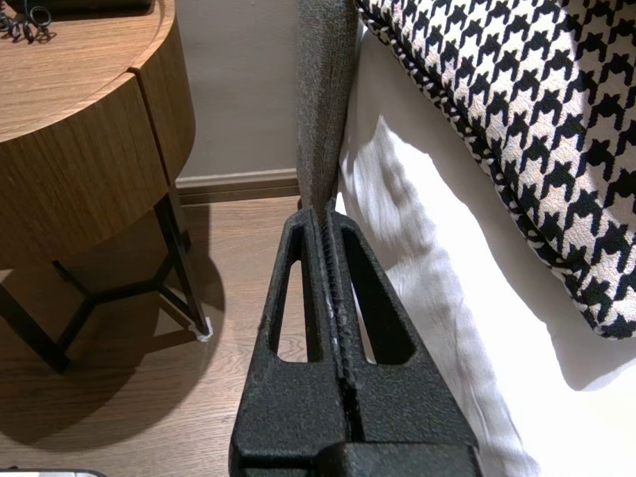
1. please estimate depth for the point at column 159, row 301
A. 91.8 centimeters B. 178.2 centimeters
A
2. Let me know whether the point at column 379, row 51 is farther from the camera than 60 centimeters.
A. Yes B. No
B
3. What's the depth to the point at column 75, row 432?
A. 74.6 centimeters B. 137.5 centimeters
A
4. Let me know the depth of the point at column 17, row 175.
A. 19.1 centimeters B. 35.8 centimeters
B
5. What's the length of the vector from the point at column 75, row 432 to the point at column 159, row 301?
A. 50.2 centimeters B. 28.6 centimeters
B
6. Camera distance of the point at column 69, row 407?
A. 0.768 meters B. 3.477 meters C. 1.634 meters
A
